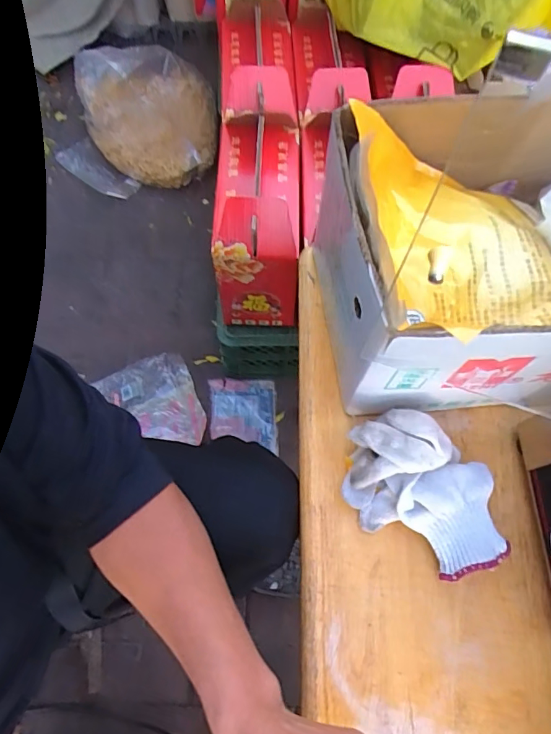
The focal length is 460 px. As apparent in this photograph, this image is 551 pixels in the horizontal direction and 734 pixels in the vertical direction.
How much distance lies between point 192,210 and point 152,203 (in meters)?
0.12

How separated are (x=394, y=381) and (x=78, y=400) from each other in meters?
0.27

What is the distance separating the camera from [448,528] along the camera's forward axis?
0.43m

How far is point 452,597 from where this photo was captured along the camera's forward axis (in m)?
0.44

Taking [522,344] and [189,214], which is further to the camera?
[189,214]

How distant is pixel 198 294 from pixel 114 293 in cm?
21.7

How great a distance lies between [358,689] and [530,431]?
30.1cm

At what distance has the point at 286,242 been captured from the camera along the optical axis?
2.299 ft

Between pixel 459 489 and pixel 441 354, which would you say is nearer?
pixel 441 354

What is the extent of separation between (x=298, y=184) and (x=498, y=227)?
17.84 inches

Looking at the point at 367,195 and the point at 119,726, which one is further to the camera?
the point at 119,726

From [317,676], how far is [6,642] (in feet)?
0.85

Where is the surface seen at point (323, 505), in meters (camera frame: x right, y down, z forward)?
(0.049, 0.143, 0.473)

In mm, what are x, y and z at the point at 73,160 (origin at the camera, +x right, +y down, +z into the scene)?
(-585, -597, 1331)

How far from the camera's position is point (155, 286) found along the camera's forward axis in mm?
1202

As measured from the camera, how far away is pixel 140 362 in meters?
1.11

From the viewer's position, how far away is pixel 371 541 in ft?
1.50

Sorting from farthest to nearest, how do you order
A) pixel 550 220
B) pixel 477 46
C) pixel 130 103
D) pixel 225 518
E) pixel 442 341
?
pixel 130 103
pixel 477 46
pixel 225 518
pixel 550 220
pixel 442 341

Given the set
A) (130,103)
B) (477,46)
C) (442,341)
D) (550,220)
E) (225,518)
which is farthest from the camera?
(130,103)

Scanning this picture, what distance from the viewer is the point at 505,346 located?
344 mm

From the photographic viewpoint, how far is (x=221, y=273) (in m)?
0.77

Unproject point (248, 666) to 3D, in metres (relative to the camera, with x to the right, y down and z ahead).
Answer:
(-0.022, 0.246, 0.377)

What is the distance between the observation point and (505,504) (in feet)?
1.58
